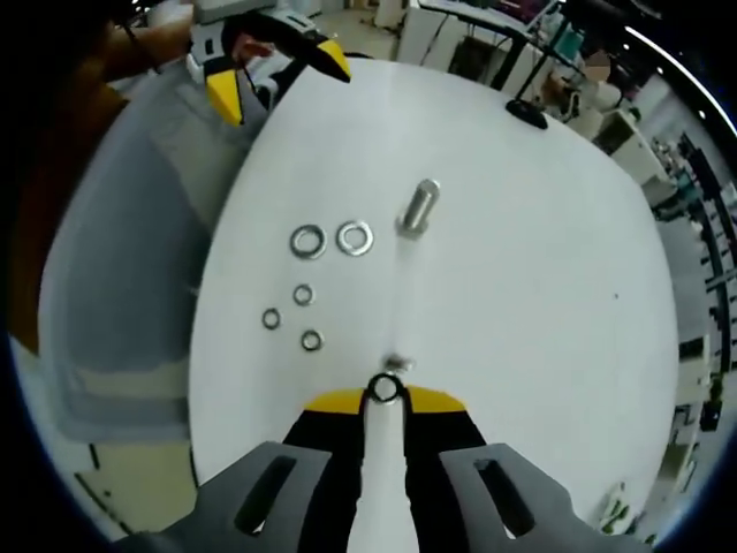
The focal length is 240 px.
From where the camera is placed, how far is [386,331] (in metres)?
0.21

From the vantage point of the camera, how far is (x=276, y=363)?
0.627 ft

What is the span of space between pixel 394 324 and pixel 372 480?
15.2cm

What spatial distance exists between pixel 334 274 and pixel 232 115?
0.525 ft

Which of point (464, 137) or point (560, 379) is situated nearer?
point (560, 379)

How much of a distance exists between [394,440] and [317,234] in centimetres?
20.5

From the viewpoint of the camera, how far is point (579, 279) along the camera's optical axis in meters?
0.26

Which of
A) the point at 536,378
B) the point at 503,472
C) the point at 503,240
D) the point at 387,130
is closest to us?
the point at 503,472

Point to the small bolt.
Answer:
[395, 365]

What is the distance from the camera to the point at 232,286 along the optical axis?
0.673 ft

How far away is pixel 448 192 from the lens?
0.26 meters

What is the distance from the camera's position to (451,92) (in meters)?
0.35

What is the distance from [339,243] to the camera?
0.749 ft

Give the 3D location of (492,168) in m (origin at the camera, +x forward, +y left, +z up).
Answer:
(0.289, -0.161, 0.157)

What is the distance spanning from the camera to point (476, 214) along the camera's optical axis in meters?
0.26

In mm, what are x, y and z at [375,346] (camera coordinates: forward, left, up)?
(206, 1, -56)

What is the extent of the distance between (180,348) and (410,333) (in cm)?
23.8

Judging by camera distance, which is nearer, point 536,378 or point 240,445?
point 240,445
